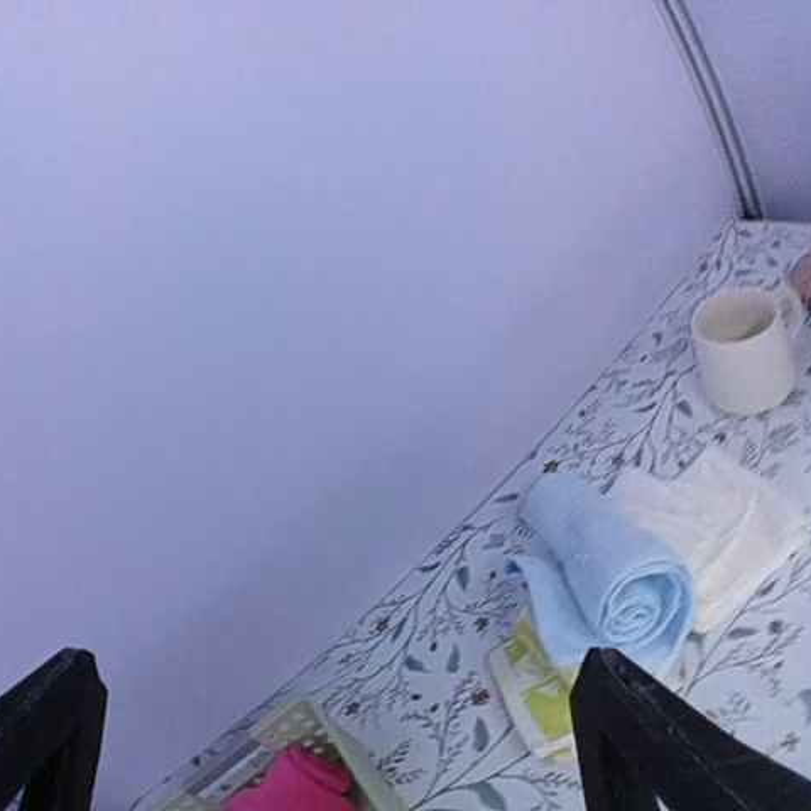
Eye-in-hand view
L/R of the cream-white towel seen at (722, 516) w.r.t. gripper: Right.
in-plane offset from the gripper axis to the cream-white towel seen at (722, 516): 30.9 cm right, 16.5 cm down.
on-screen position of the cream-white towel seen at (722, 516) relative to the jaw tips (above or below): Above.
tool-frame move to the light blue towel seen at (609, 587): 16.7 cm right, 15.4 cm down, 17.2 cm forward.
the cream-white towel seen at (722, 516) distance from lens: 38.5 cm.
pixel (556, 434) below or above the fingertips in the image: Above.
